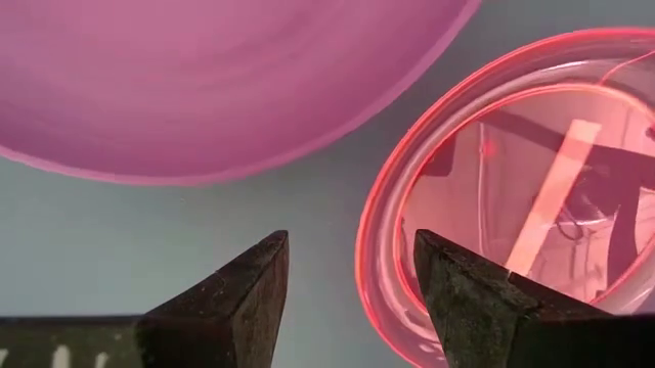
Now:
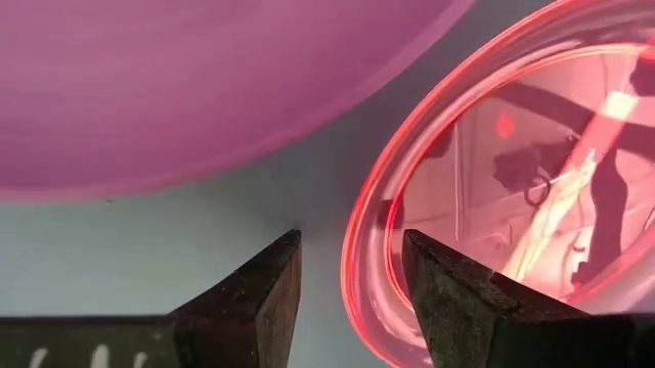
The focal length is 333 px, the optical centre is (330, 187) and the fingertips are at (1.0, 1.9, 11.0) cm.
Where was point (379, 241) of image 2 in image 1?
[390, 245]
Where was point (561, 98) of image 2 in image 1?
[540, 127]
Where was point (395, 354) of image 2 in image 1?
[413, 353]
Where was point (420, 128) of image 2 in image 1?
[419, 141]
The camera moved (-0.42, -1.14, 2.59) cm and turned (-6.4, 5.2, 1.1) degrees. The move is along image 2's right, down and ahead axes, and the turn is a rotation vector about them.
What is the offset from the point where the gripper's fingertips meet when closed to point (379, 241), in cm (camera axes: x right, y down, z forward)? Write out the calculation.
Match in image 1: (390, 245)
Lens distortion: small
Without the rotation = (390, 245) rotated by (6.4, -5.2, -1.1) degrees = (359, 206)
Parallax in y = 206 - 241 = -35 px
Pixels from centre = 206 - 187 = 19 px
Depth = (focal length * move down - pixels from centre * move ahead) / parallax = (333 * (-1.14) - 19 * 2.59) / (-35) = (-379.62 - 49.21) / (-35) = -428.83 / (-35) = 12.3 cm
Right of the camera = (x - centre x) * depth / focal length = (379 - 330) * 12.3 / 333 = 1.8 cm
Down from the camera = (y - centre y) * depth / focal length = (241 - 187) * 12.3 / 333 = 2.0 cm
From the fingertips = (right, down, depth) - fingertips = (1.8, 2.0, 12.3) - (1.0, 1.9, 11.0) = (0.8, 0.1, 1.3) cm
Between the fingers? maybe
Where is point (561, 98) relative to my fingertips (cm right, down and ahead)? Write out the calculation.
Match in image 1: (540, 127)
Lens distortion: small
Without the rotation = (540, 127) rotated by (6.4, -5.2, -1.1) degrees = (503, 88)
Parallax in x = 503 - 561 = -58 px
Pixels from centre = 503 - 330 = 173 px
Depth = (focal length * move right - pixels from centre * move ahead) / parallax = (333 * (-0.42) - 173 * 2.59) / (-58) = (-139.86 - 448.07) / (-58) = -587.93 / (-58) = 10.1 cm
Right of the camera = (x - centre x) * depth / focal length = (561 - 330) * 10.1 / 333 = 7.0 cm
Down from the camera = (y - centre y) * depth / focal length = (98 - 187) * 10.1 / 333 = -2.7 cm
From the fingertips = (right, down, depth) - fingertips = (7.0, -2.7, 10.1) - (1.0, 1.9, 11.0) = (6.0, -4.6, -0.9) cm
Between the fingers? no
